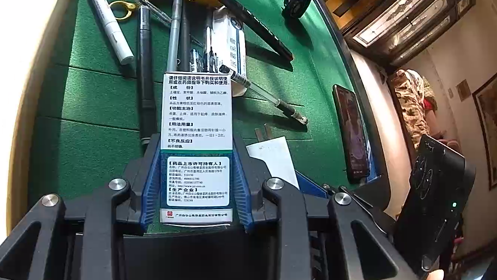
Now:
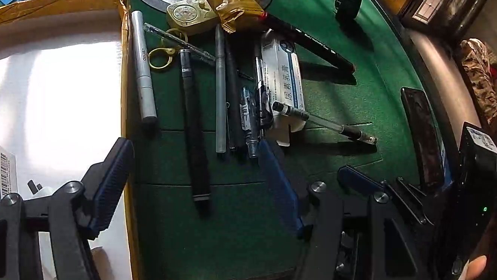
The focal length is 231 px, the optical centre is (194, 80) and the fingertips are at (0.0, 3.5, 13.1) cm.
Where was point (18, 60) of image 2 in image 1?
out of view
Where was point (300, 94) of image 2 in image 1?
[243, 65]
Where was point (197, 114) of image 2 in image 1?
[149, 64]
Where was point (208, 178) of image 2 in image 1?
[155, 124]
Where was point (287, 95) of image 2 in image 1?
[232, 63]
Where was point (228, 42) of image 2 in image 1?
[185, 8]
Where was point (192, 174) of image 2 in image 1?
[141, 118]
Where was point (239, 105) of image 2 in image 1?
[189, 63]
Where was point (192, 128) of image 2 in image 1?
[144, 75]
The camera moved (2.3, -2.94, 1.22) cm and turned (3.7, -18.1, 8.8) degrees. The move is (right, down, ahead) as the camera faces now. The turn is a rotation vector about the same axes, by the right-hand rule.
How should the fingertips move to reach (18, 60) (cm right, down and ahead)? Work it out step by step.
Match in image 1: out of view, so can't triangulate
Depth ≈ 21.4 cm
Right of the camera ≈ -20.9 cm
Down from the camera ≈ -2.4 cm
From the fingertips = (right, down, depth) - fingertips = (-20.9, -2.4, 21.4) - (0.0, 3.5, 13.1) = (-20.9, -5.9, 8.3) cm
Between the fingers? no
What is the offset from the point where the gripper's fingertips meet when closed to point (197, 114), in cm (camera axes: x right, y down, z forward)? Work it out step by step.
Match in image 1: (149, 64)
Lens distortion: small
Corrected for the turn = (149, 64) rotated by (-3.7, 18.1, -8.8) degrees = (222, 80)
Parallax in y = 80 - 114 = -34 px
Pixels from centre = 80 - 80 = 0 px
Depth = (focal length · move down - pixels from centre · move ahead) / parallax = (231 · (-2.94) - 0 · 1.22) / (-34) = (-679.14 - 0) / (-34) = -679.14 / (-34) = 20.0 cm
Right of the camera = (x - centre x) · depth / focal length = (197 - 194) · 20.0 / 231 = 0.3 cm
Down from the camera = (y - centre y) · depth / focal length = (114 - 80) · 20.0 / 231 = 2.9 cm
From the fingertips = (right, down, depth) - fingertips = (0.3, 2.9, 20.0) - (0.0, 3.5, 13.1) = (0.3, -0.6, 6.9) cm
Between the fingers? no
